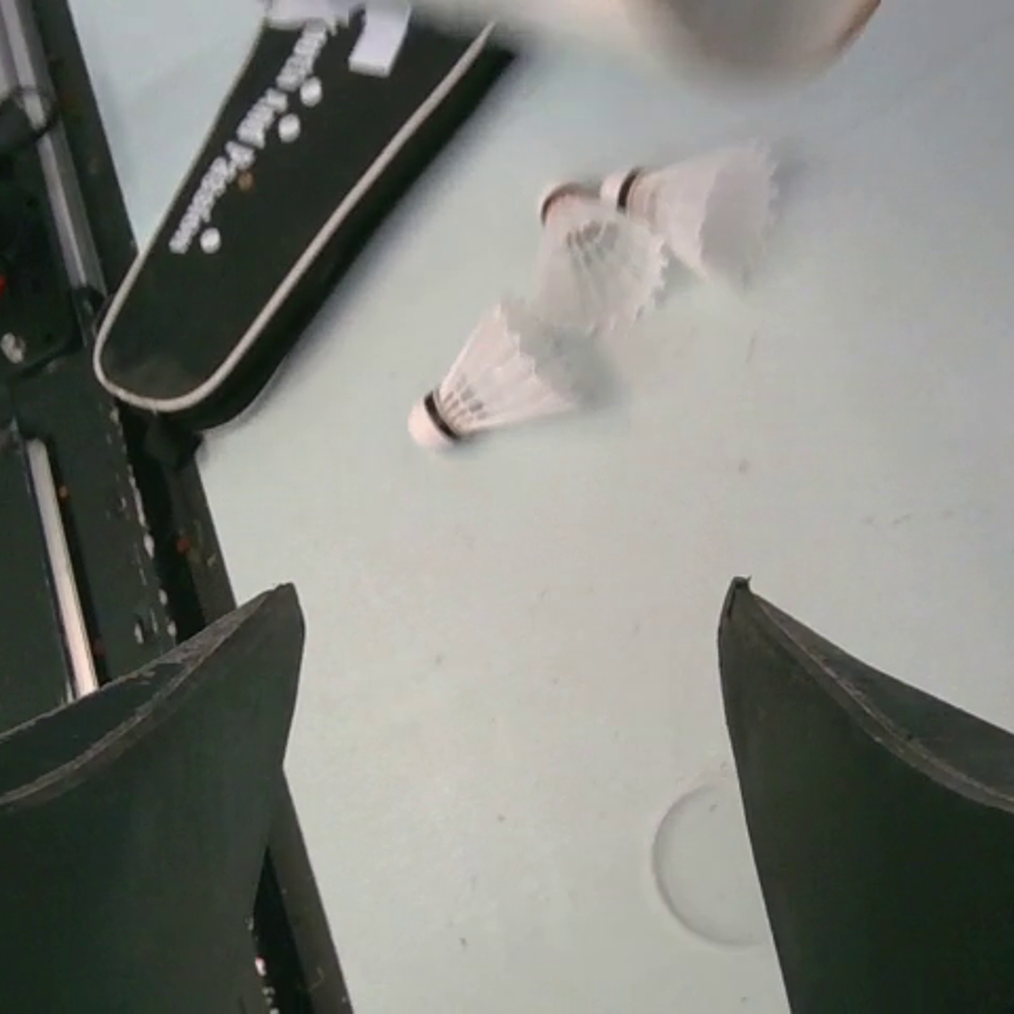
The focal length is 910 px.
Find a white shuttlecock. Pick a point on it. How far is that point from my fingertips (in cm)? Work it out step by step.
Where the fingertips would meet: at (506, 611), depth: about 14.9 cm
White shuttlecock: at (704, 199), depth: about 39.4 cm
Forward = object depth - fingertip depth = 39.4 - 14.9 = 24.5 cm
Right of the fingertips: about 8.3 cm
Down from the fingertips: about -15.0 cm
Total distance = sqrt(forward^2 + right^2 + down^2) = sqrt(24.5^2 + 8.3^2 + (-15.0)^2) = 29.9 cm
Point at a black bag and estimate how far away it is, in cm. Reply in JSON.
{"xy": [339, 121], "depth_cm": 48.5}
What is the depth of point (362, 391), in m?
0.466
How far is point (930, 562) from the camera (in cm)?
37.5
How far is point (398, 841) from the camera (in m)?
0.397
